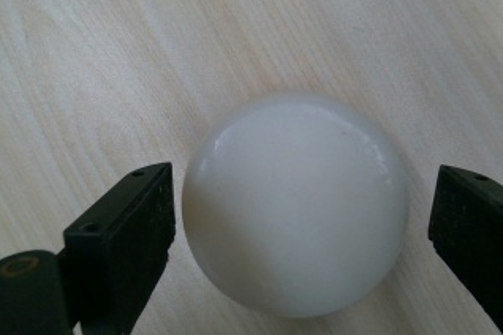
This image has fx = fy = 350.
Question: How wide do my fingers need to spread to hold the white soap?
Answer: 6.3cm

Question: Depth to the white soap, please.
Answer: 9.2cm

